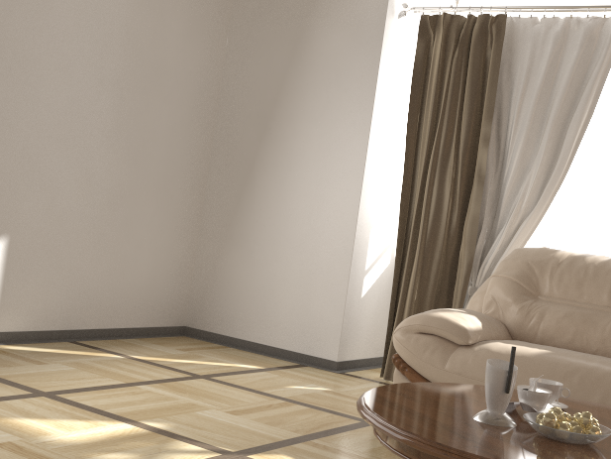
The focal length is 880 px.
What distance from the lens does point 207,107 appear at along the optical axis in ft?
19.1

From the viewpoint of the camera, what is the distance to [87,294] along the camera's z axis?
204 inches

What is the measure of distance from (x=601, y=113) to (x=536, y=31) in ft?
2.98

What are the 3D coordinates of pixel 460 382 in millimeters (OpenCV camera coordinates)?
(626, 613, 3524)

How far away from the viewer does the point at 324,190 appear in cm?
540

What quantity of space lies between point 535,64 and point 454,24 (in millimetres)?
549

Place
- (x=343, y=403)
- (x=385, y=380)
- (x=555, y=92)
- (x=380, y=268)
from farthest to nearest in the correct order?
(x=380, y=268), (x=385, y=380), (x=555, y=92), (x=343, y=403)

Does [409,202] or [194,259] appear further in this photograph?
[194,259]

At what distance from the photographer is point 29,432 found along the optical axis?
10.2 feet

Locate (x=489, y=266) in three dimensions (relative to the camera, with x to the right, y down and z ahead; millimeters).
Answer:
(1052, 209, 4976)

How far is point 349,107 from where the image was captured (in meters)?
5.34

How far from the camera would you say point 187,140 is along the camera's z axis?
18.7 feet

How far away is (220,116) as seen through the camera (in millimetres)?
5894

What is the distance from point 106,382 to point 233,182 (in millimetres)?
2012

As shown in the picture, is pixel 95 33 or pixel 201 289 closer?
pixel 95 33

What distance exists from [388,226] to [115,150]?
1750 millimetres

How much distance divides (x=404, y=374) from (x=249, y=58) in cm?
283

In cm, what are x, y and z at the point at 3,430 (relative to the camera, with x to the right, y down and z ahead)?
(-103, 69, 309)

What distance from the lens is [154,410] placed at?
3666 mm

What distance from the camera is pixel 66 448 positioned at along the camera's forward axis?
2.97m

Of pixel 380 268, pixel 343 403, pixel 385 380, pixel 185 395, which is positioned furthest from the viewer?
pixel 380 268

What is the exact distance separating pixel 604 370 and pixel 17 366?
2.63 meters

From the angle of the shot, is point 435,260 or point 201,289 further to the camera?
point 201,289
